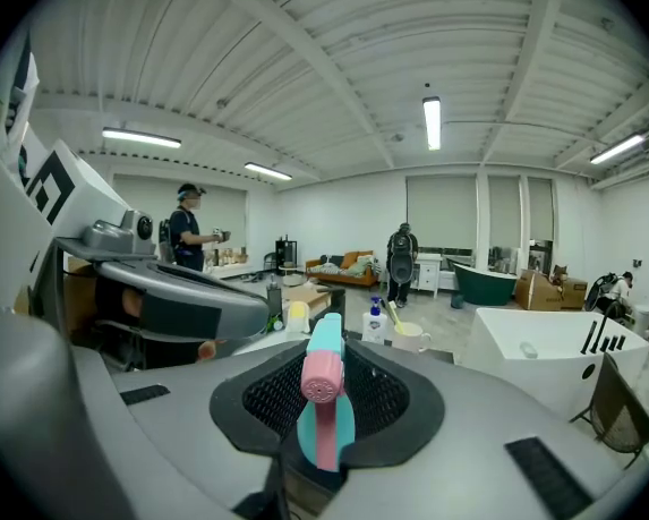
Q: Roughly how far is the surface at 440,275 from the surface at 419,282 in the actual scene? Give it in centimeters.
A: Estimated: 49.7 centimeters.
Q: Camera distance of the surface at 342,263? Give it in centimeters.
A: Roughly 389.7 centimeters.
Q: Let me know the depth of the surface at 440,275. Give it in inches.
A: The camera is 117.7 inches from the surface at 440,275.
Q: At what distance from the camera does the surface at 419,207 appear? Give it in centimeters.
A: 343.2 centimeters, roughly.
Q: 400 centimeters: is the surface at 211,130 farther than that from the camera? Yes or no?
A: no
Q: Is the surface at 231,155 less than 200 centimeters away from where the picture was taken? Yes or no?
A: no
